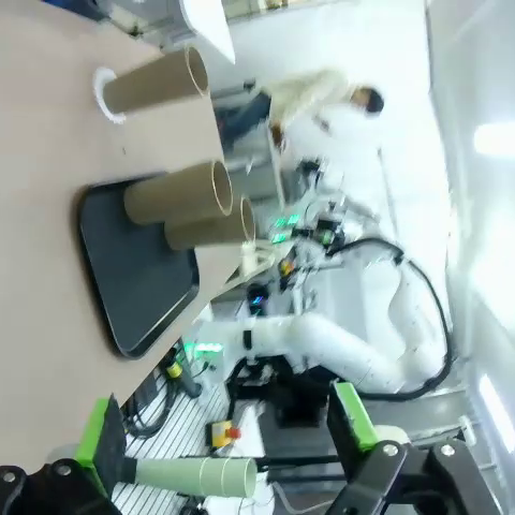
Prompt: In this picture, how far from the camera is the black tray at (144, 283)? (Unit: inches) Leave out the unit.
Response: 24.7

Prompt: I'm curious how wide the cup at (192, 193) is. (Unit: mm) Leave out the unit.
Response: 77

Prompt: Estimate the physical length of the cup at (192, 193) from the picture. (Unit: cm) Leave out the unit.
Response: 17.0

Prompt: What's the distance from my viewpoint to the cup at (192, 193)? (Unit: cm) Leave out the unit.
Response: 54.7

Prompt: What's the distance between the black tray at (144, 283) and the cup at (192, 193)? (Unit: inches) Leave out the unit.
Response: 7.0

